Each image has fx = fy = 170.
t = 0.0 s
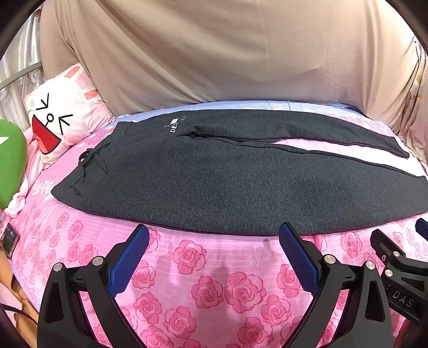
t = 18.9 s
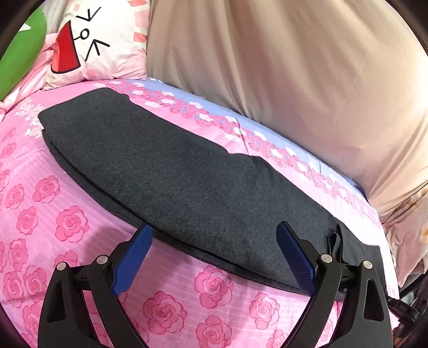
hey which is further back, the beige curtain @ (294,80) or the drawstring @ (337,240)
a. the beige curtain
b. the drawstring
a.
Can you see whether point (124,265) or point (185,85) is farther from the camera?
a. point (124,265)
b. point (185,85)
b.
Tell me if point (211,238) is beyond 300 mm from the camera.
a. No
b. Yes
a.
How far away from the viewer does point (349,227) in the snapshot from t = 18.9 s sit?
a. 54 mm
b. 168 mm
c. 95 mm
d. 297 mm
d.
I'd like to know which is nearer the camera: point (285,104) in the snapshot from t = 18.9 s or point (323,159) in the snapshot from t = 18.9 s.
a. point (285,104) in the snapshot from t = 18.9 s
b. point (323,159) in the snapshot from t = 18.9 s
a.
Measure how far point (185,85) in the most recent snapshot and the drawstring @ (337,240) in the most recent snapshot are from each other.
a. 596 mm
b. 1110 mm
a.
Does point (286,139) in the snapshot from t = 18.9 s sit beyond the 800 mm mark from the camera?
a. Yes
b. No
b.
